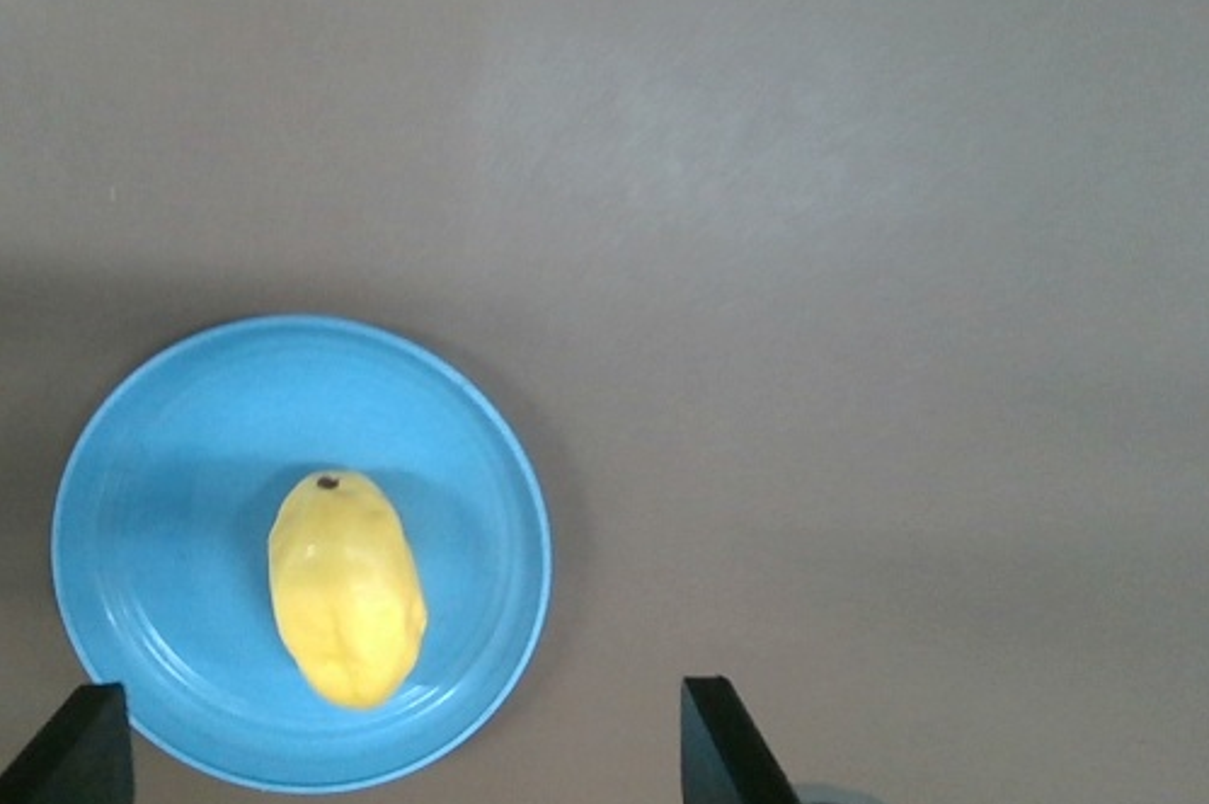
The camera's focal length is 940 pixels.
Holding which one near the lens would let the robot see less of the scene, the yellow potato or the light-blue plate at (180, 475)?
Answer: The light-blue plate
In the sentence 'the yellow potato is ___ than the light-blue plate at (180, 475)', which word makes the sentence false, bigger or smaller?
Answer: Bigger
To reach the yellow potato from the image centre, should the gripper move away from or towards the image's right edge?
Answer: Away from
